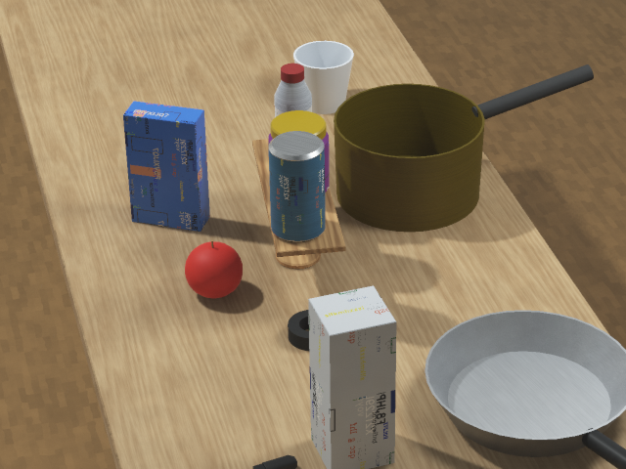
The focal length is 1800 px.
(1) I'd like the distance from the camera to the can at pixel [297, 186]. Give it in m. Just the number.
Solution: 2.12
(2) What's the camera depth reading for the box at pixel [167, 165]? Give it in m. Just the number.
Solution: 2.33
(3) What's the distance from my viewpoint to the pot at pixel [420, 133]? Give it in m. Just the number.
Solution: 2.51
(4) Estimate the true distance between the box at pixel [167, 165] and the pot at pixel [420, 133]. Give it in m. Just the number.
Solution: 0.38
(5) Along the viewing direction, how far away is pixel [541, 318]? Give it in m. Just the number.
Solution: 2.14
(6) between pixel [569, 324] and the cup at pixel [326, 73] which is further from camera
Solution: cup at pixel [326, 73]
